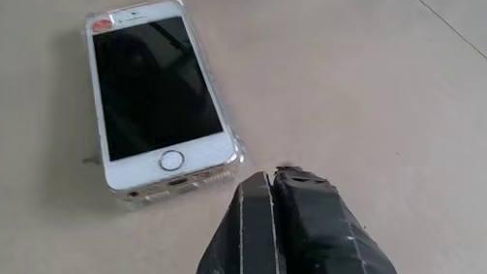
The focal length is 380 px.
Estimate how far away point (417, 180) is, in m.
0.166
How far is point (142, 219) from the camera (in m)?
0.163
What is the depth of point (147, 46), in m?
0.200
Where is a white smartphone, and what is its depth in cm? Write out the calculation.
Pixel: (166, 132)
Opposite edges: (97, 111), (212, 84)
Span in pixels = sqrt((212 - 97)^2 + (111 - 84)^2) = 118 px
True span ≈ 5.6 cm
Distance = focal length * true span / span in pixels = 380 * 5.6 / 118 = 18.0 cm
